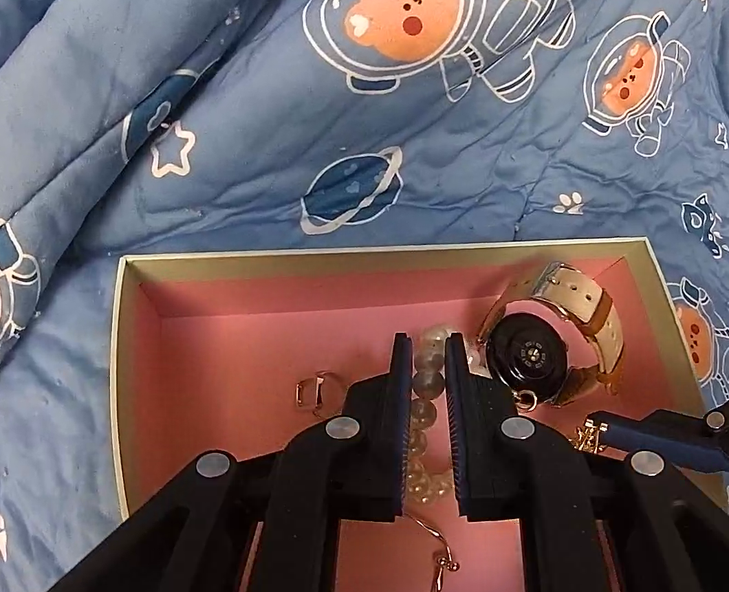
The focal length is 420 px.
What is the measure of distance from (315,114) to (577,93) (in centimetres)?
13.7

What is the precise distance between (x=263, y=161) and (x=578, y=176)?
0.17m

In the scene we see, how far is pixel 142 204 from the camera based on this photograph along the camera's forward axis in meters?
0.15

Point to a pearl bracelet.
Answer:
(422, 383)

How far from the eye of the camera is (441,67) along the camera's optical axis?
0.466ft

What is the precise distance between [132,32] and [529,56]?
0.520 feet

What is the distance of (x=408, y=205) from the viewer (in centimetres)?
19.1

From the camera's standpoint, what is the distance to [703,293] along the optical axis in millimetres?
208

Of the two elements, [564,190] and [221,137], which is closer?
[221,137]

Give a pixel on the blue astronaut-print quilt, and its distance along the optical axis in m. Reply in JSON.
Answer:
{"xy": [426, 68], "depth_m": 0.141}

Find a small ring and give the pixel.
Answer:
(316, 386)

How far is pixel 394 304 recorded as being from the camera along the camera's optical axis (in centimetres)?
17.0

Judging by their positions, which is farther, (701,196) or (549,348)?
(701,196)

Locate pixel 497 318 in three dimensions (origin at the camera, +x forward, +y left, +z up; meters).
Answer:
(0.165, -0.053, -0.010)

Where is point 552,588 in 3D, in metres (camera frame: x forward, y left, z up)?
(0.045, -0.024, -0.043)

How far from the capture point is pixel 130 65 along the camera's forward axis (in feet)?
0.33

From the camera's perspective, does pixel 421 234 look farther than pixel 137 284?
Yes

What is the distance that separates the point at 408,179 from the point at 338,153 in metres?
0.04

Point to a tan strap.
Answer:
(564, 336)

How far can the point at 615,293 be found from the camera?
173 millimetres

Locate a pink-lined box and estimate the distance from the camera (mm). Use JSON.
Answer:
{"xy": [207, 336], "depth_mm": 151}

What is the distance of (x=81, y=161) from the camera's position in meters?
0.11
